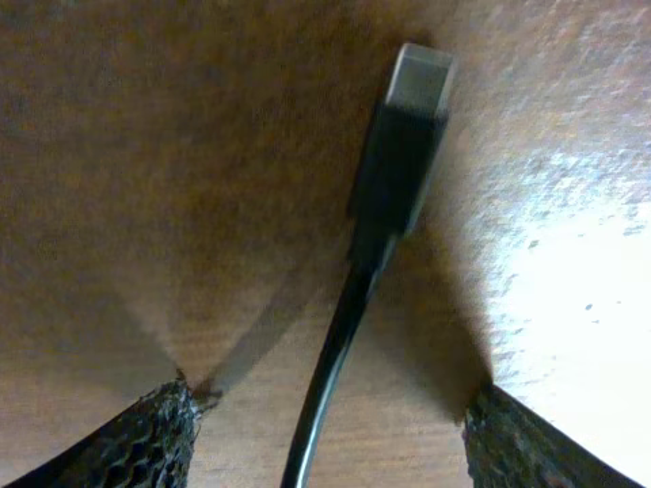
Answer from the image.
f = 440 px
Comparing how far the charger located at [400, 136] and the point at [213, 462] are from the camera, the farther is the point at [213, 462].
The point at [474, 237] appears at a camera distance of 0.080 m.
The point at [75, 38] appears at a camera distance of 0.067 m.
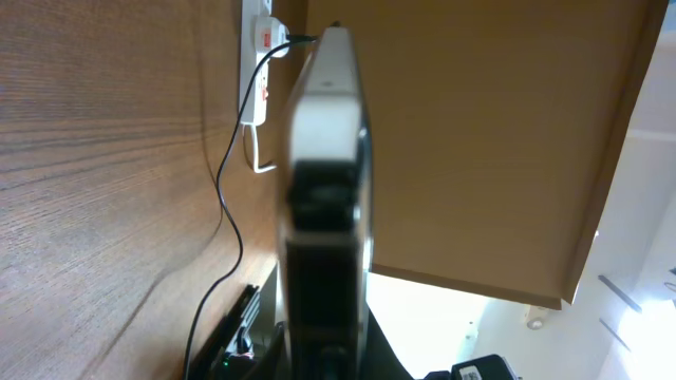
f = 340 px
Comparing how far the point at [603, 365] and the point at [120, 232] are from the camera, the farther is the point at [603, 365].
The point at [226, 157] appears at a camera distance of 0.481 m.
The point at [148, 330] appears at a camera distance of 0.353 m.
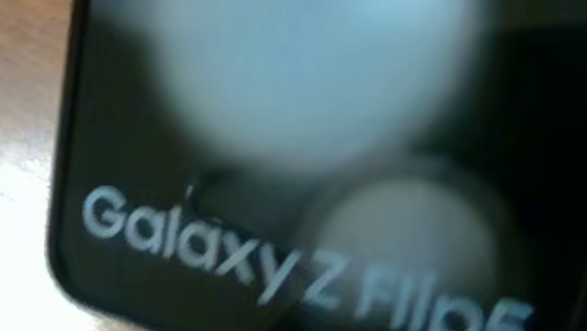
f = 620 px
The point at [436, 108] appears at a camera distance of 0.068 m.
The point at [368, 154] appears at a camera distance of 0.070 m.
